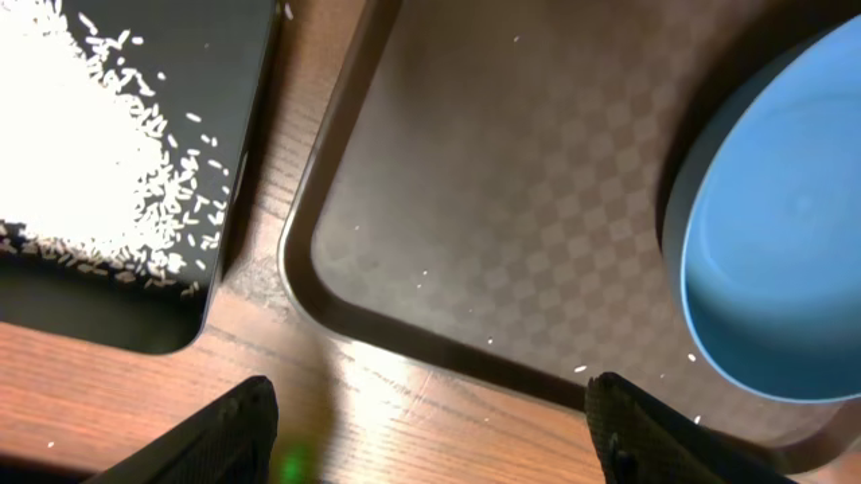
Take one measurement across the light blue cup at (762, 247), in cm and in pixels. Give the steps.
Real size ~ 17.3 cm
Endpoints: (762, 71), (762, 394)
Size in the image = 394 - 71 = 323 px
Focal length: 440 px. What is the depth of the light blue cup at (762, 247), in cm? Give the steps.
Distance from the camera = focal length * real size / size in the image = 440 * 17.3 / 323 = 23.6 cm
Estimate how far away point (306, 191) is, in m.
0.225
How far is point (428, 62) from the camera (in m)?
0.208
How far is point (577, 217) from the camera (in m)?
0.242
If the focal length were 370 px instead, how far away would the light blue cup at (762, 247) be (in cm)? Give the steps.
Distance from the camera = focal length * real size / size in the image = 370 * 17.3 / 323 = 19.8 cm
